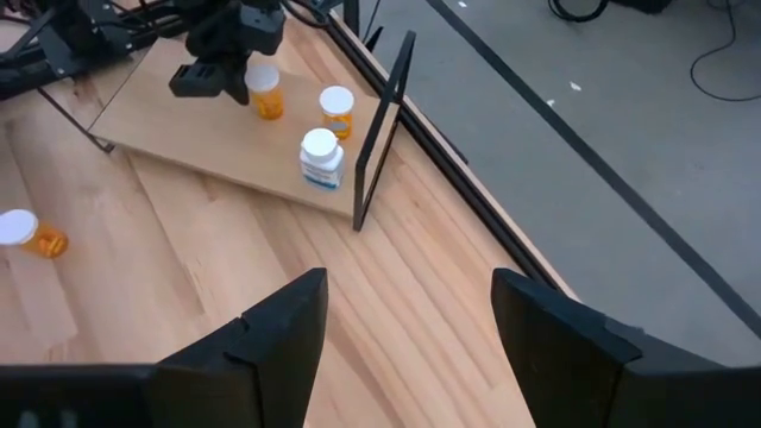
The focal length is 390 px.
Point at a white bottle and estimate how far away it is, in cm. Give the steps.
Pixel: (321, 156)
Edge pixels: (300, 159), (343, 159)
Span in the image = 343 - 300 = 43 px
True span ~ 5.2 cm
Depth = focal length * true span / span in the image = 390 * 5.2 / 43 = 47.2 cm
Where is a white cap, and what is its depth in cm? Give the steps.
Pixel: (19, 224)
Edge pixels: (19, 209), (19, 244)
Span in the image = 244 - 209 = 35 px
True span ~ 4.3 cm
Depth = focal length * true span / span in the image = 390 * 4.3 / 35 = 47.9 cm
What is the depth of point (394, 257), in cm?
53.8
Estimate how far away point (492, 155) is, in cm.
164.7
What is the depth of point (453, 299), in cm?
52.0
